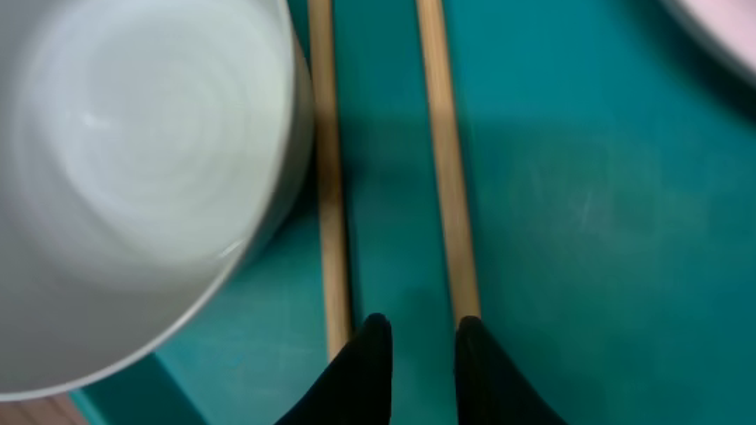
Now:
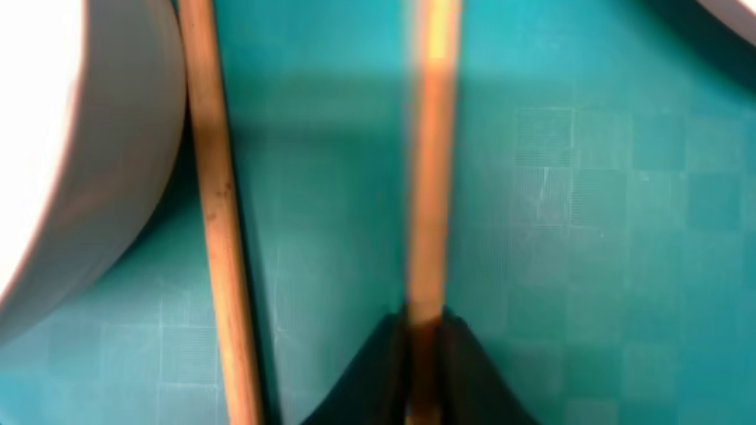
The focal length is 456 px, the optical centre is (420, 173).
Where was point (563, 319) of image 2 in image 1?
[595, 315]
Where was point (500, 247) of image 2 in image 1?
[544, 257]
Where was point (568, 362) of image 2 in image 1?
[599, 350]
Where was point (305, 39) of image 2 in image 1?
[397, 98]
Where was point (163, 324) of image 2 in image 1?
[288, 309]
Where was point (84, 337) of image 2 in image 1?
[231, 316]
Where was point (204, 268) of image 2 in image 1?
[319, 267]
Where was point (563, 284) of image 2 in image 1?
[595, 287]
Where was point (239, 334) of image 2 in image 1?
[345, 318]
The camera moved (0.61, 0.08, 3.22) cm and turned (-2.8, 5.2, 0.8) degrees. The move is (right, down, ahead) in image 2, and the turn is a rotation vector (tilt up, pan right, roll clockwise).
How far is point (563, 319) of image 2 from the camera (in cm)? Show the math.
In image 1: (595, 315)
Lens distortion: small
With the camera's turn undone = (595, 315) rotated by (2.8, -5.2, -0.8) degrees = (549, 285)
Parallax in y = 285 - 319 = -34 px
Pixels from centre = 285 - 173 = 112 px
Depth = (focal length * move down - pixels from centre * move ahead) / parallax = (456 * 0.08 - 112 * 3.22) / (-34) = (36.48 - 360.64) / (-34) = -324.16 / (-34) = 9.5 cm
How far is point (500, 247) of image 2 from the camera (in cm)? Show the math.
In image 1: (544, 257)
Lens distortion: small
With the camera's turn undone = (544, 257) rotated by (2.8, -5.2, -0.8) degrees = (501, 231)
Parallax in y = 231 - 247 = -16 px
Pixels from centre = 231 - 173 = 58 px
Depth = (focal length * move down - pixels from centre * move ahead) / parallax = (456 * 0.08 - 58 * 3.22) / (-16) = (36.48 - 186.76) / (-16) = -150.28 / (-16) = 9.4 cm
